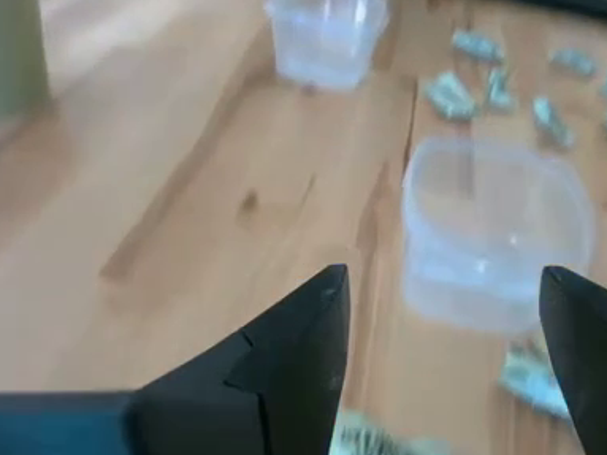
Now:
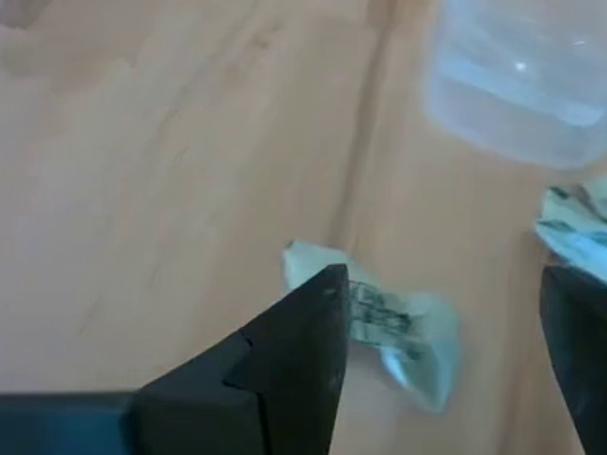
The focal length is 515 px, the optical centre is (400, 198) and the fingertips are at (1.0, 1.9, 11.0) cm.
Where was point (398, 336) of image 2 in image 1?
out of view
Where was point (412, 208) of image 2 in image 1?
[407, 373]
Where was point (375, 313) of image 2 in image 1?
out of view
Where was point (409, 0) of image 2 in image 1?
[386, 228]
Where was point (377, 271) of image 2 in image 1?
[386, 423]
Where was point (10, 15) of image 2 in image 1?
[112, 271]
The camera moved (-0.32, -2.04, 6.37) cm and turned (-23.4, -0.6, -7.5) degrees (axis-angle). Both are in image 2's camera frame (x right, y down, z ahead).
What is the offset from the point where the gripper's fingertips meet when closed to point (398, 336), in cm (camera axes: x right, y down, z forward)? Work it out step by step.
In image 1: out of view, so can't triangulate
Depth by eye ~ 14.1 cm
Right of the camera = (x - centre x) * depth / focal length = (398 - 400) * 14.1 / 515 = -0.1 cm
Down from the camera = (y - centre y) * depth / focal length = (336 - 198) * 14.1 / 515 = 3.8 cm
From the fingertips = (right, down, depth) - fingertips = (-0.1, 3.8, 14.1) - (1.0, 1.9, 11.0) = (-1.1, 1.9, 3.1) cm
Between the fingers? no
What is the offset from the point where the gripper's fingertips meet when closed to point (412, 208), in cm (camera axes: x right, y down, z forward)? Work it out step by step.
In image 1: (407, 373)
Lens distortion: small
With the camera's turn undone = (407, 373) rotated by (23.4, 0.6, 7.5) degrees = (404, 157)
Disparity in y = 157 - 208 = -51 px
Pixels from centre = 157 - 198 = -41 px
Depth = (focal length * move down - pixels from centre * move ahead) / disparity = (515 * (-2.04) - (-41) * 6.37) / (-51) = (-1050.6 - (-261.17)) / (-51) = -789.43 / (-51) = 15.5 cm
Right of the camera = (x - centre x) * depth / focal length = (412 - 400) * 15.5 / 515 = 0.4 cm
Down from the camera = (y - centre y) * depth / focal length = (208 - 198) * 15.5 / 515 = 0.3 cm
From the fingertips = (right, down, depth) - fingertips = (0.4, 0.3, 15.5) - (1.0, 1.9, 11.0) = (-0.6, -1.6, 4.5) cm
Between the fingers? no
